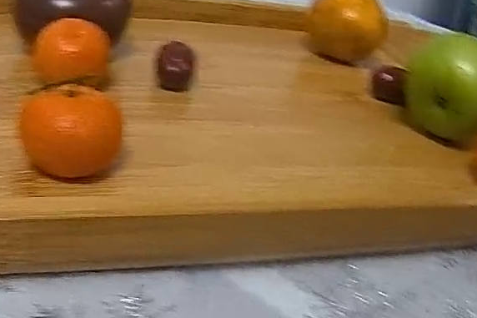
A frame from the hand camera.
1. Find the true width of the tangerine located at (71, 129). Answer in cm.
3.7 centimetres, roughly.
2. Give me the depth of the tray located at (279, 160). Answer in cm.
Close to 26.8 centimetres.
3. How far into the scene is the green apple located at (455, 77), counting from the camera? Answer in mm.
Depth: 285 millimetres.
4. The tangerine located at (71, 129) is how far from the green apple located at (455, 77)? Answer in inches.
Approximately 7.7 inches.
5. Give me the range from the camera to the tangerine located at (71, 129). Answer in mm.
I'd say 215 millimetres.
